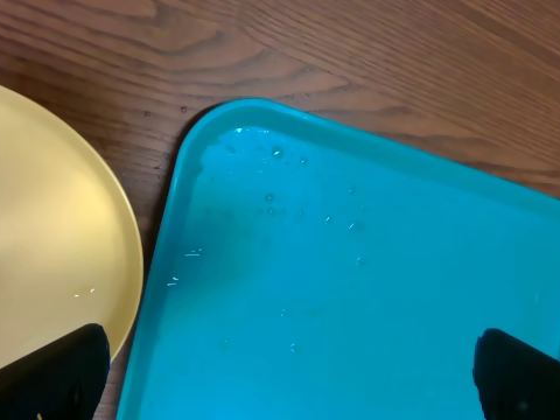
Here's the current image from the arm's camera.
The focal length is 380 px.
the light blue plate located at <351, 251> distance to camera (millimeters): 280
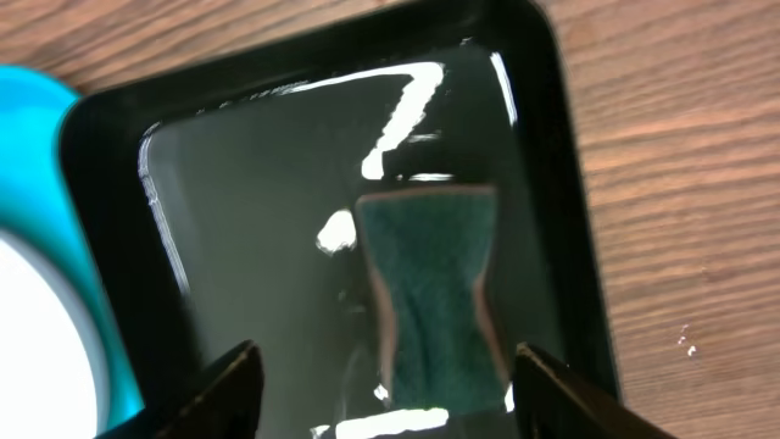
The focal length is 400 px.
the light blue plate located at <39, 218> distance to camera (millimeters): 189
